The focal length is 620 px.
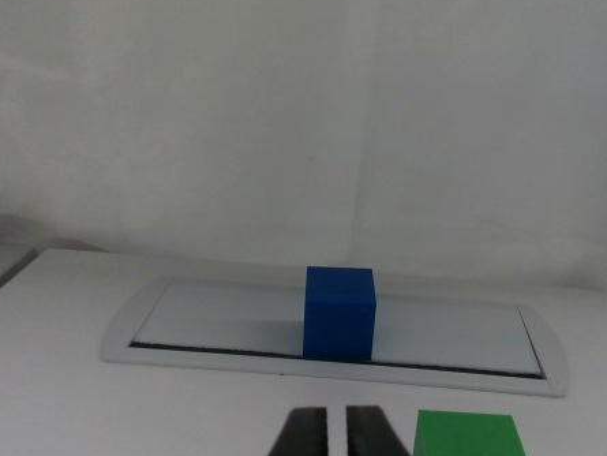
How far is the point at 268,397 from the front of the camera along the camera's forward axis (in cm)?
38.9

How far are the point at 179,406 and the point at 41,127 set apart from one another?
29.0 cm

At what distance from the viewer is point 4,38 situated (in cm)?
51.0

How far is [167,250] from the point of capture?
1.915ft

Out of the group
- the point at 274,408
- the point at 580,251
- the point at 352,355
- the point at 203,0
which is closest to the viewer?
the point at 274,408

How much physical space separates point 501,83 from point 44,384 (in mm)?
386

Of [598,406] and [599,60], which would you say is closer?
[598,406]

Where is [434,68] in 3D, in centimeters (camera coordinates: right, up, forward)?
(10.1, 12.3, 47.1)

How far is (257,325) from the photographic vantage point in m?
0.460

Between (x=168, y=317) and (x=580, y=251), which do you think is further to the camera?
(x=580, y=251)

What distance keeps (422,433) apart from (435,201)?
282 mm

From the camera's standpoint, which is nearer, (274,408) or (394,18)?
(274,408)

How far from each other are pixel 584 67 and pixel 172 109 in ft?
1.076

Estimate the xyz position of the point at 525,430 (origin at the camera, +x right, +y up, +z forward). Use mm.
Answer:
(134, -123, 365)

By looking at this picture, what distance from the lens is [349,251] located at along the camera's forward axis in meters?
0.557

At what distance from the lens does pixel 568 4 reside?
1.447ft

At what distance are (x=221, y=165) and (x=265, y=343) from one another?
0.559 feet

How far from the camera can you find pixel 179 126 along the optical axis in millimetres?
524

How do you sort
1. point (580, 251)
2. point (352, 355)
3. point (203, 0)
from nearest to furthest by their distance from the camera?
point (352, 355), point (203, 0), point (580, 251)

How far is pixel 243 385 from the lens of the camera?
0.399 m

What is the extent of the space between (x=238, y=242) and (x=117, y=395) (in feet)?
0.671

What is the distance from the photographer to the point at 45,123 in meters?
0.542

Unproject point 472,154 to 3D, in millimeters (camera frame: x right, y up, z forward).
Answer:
(140, 61, 503)
